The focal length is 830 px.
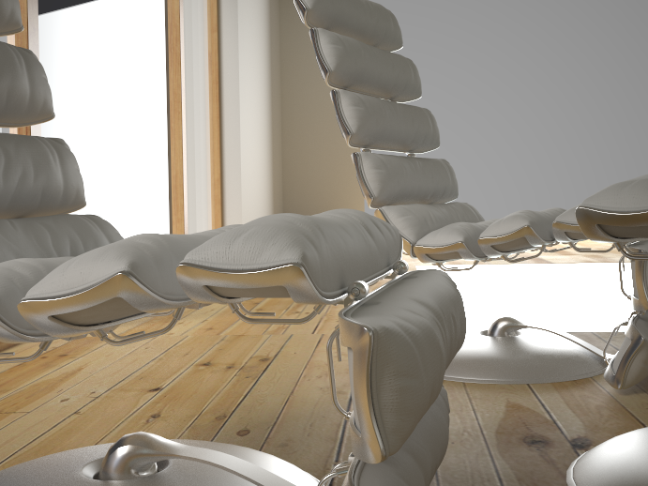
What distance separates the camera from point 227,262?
0.77 metres

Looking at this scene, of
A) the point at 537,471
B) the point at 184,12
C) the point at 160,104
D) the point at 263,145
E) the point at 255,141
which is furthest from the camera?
the point at 263,145

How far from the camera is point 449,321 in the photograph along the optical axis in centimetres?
101

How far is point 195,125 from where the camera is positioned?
4.84m

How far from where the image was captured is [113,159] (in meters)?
3.41

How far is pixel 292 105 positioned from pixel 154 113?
11.8 feet

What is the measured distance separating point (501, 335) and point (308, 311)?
113 centimetres

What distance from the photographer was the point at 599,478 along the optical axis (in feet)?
3.69

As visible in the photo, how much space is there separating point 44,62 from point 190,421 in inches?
63.8

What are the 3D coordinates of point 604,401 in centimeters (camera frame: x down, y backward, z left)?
(31, -164, -56)

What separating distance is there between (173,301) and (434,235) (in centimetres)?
110

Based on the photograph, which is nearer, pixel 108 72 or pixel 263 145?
pixel 108 72

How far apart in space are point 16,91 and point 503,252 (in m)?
1.07

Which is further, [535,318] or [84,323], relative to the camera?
[535,318]

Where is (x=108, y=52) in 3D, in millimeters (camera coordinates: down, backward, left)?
(-765, -3350, 862)

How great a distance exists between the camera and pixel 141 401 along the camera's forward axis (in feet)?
5.73

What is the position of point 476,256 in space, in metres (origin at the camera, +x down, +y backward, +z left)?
(0.03, -1.87, -0.35)

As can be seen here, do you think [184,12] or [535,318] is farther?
[184,12]

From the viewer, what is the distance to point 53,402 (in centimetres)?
176

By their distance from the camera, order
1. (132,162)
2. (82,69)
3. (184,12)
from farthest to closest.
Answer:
(184,12), (132,162), (82,69)

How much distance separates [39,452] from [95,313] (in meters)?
0.68

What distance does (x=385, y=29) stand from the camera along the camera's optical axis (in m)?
2.32

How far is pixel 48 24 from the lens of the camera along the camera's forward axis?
9.08ft
